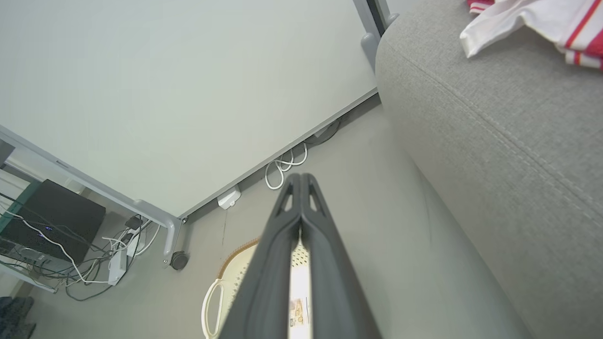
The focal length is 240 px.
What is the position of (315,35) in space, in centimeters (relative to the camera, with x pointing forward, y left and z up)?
(60.3, -3.5, 34.7)

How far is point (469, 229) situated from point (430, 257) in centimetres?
19.2

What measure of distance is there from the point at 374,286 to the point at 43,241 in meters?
1.90

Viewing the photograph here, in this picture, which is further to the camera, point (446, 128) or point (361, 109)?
point (361, 109)

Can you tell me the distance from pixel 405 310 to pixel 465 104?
38.3 cm

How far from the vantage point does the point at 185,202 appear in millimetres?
909

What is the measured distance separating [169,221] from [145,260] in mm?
305

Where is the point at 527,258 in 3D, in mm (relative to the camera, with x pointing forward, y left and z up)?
(173, -174, -69)

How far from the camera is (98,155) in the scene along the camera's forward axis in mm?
715

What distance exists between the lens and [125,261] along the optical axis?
1134mm

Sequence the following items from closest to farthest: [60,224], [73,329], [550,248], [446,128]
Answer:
[550,248]
[446,128]
[73,329]
[60,224]

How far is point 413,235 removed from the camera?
1.626 ft

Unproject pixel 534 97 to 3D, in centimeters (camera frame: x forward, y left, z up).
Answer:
(16.7, -17.4, 5.4)

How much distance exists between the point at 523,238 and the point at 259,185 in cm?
80.7

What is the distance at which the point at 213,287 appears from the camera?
0.50 m

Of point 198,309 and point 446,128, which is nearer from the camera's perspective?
point 446,128

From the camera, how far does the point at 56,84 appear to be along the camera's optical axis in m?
0.57

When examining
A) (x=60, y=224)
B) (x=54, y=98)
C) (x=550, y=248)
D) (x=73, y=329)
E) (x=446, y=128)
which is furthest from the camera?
(x=60, y=224)

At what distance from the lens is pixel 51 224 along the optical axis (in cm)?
140.9

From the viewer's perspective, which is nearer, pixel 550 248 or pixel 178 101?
pixel 550 248

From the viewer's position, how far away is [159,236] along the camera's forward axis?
1.11 m

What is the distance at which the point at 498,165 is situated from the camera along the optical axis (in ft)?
0.61

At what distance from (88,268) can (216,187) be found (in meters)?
1.20
